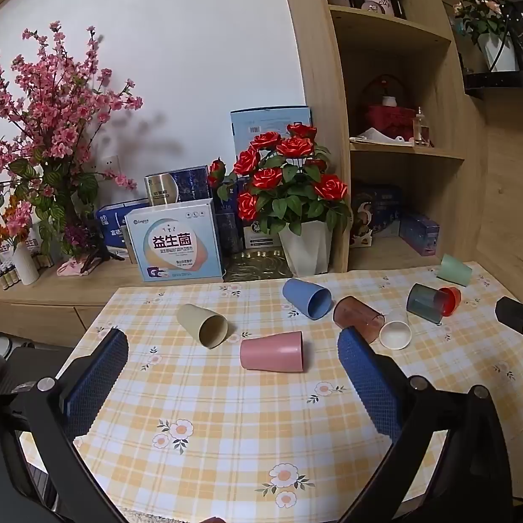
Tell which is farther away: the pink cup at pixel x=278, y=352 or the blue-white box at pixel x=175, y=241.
My answer is the blue-white box.
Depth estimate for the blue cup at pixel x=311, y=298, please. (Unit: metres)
Its depth is about 0.569 m.
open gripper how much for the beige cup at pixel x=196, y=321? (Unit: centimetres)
Close to 6.3 cm.
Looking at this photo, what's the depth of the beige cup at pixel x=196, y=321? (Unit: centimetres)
About 49.6 cm from the camera.
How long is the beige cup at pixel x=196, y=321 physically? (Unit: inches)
close to 4.6 in
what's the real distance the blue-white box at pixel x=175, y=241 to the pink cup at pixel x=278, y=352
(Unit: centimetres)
Around 49.8 cm, point to point.
